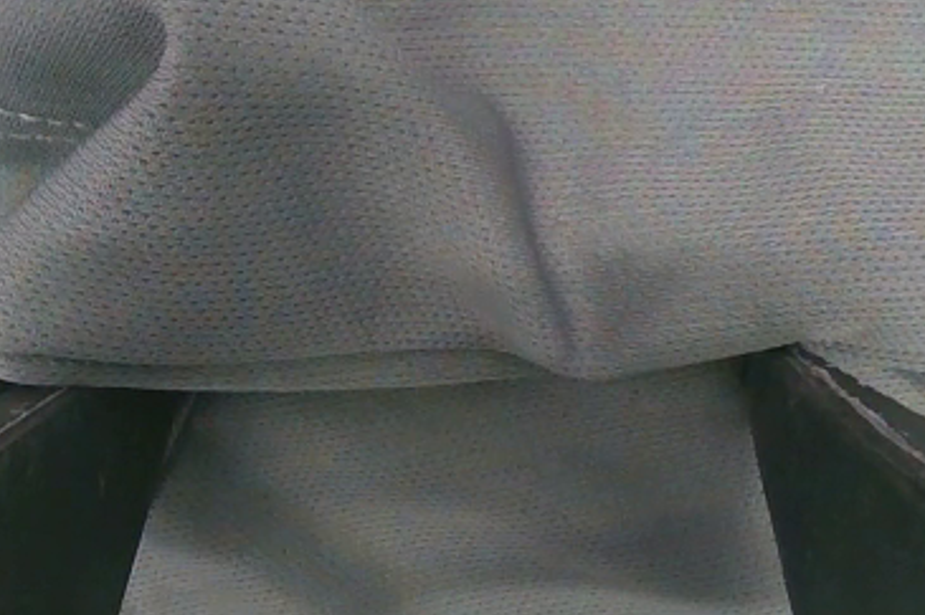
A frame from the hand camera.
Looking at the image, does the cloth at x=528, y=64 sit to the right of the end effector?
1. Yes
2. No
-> 1
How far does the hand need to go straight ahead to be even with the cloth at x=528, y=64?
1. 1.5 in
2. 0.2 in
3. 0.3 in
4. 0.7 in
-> 4
